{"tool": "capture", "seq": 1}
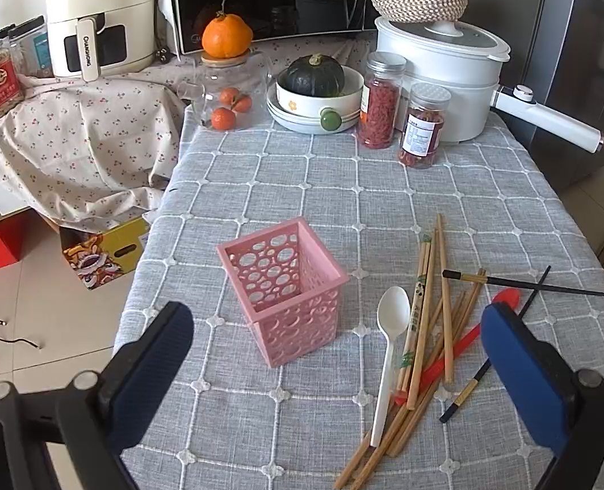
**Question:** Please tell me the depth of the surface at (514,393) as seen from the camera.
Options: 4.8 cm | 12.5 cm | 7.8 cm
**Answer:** 7.8 cm

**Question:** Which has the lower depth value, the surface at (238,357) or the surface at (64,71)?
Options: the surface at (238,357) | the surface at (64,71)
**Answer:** the surface at (238,357)

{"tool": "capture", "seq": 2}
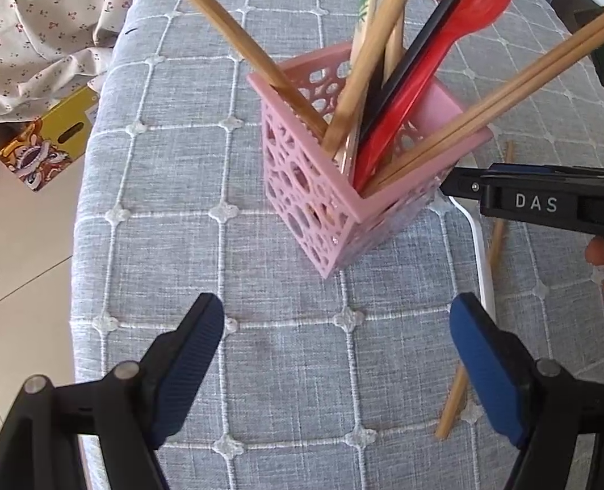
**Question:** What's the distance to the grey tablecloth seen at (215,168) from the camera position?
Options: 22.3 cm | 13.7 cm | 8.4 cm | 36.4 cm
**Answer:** 22.3 cm

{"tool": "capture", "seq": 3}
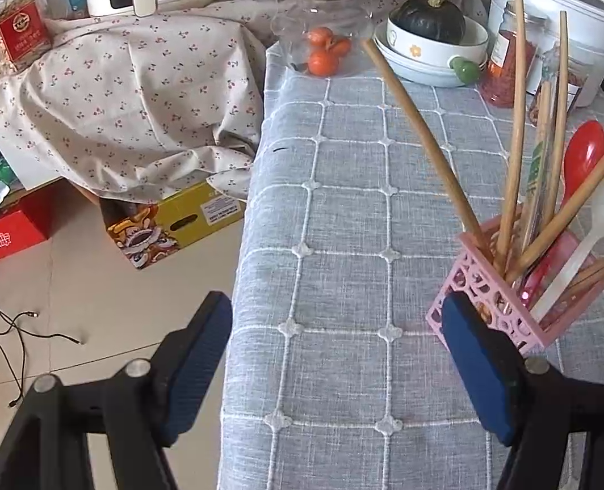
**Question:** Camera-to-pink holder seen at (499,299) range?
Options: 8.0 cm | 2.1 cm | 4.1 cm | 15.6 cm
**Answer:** 15.6 cm

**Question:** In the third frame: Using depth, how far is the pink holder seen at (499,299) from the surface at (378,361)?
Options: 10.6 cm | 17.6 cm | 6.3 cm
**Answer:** 10.6 cm

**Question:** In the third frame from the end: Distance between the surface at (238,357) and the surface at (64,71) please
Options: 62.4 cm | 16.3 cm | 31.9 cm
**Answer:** 62.4 cm

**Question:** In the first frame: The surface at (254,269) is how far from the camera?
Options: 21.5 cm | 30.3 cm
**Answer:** 30.3 cm

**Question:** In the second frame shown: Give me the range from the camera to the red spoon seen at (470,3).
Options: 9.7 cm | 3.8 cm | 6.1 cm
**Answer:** 9.7 cm

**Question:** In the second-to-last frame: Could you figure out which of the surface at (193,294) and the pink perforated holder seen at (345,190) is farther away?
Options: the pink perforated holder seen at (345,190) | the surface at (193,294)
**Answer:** the surface at (193,294)

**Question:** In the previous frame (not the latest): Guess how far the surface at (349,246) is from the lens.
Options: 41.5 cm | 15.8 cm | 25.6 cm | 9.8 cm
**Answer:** 15.8 cm

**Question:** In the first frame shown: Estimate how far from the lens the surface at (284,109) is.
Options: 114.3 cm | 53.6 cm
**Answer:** 53.6 cm

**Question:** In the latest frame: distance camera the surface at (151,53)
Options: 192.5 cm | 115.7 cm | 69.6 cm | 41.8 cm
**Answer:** 41.8 cm

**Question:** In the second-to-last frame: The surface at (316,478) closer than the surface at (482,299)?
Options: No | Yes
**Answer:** Yes

